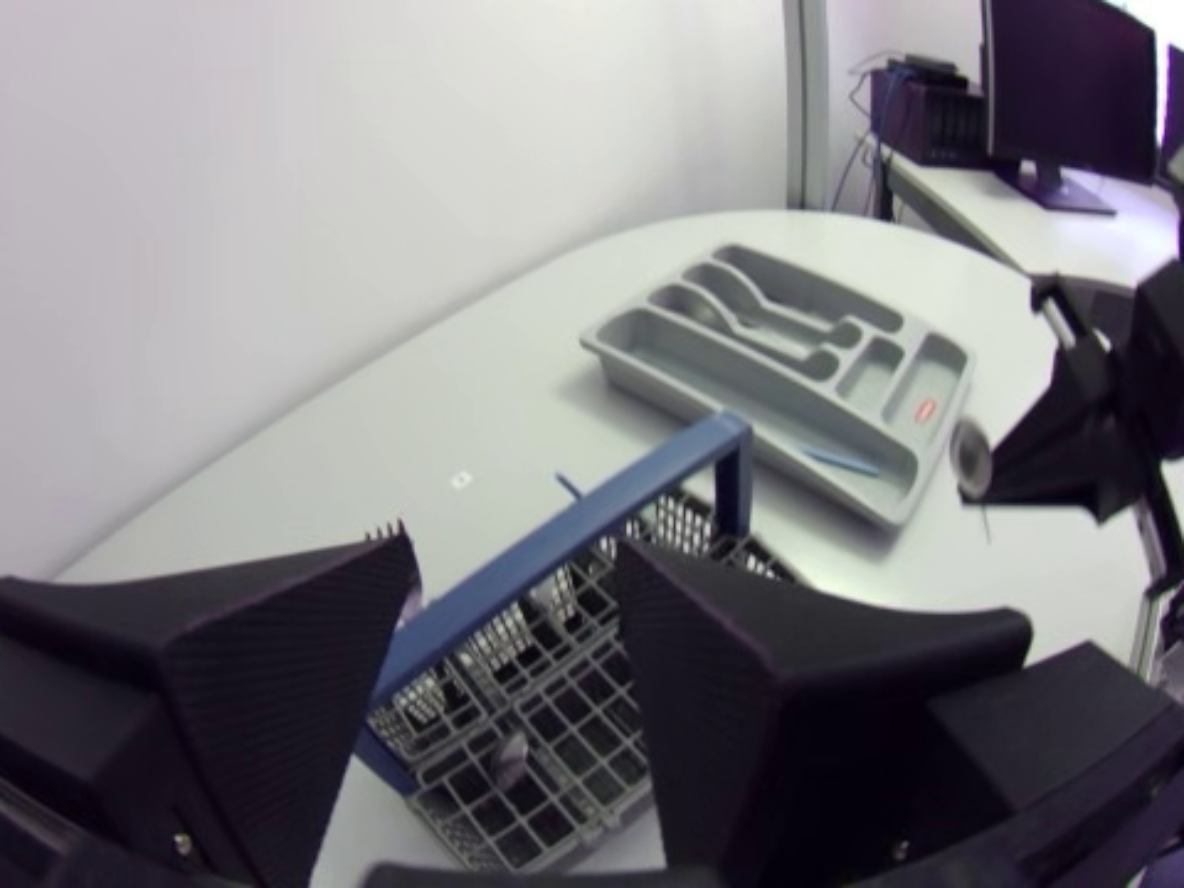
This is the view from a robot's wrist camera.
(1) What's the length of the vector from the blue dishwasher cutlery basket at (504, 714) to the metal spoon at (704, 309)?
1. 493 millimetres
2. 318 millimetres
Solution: 1.
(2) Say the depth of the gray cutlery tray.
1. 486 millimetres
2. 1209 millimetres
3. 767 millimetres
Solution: 1.
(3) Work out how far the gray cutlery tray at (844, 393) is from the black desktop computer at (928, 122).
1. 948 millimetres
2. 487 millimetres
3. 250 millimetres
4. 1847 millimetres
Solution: 1.
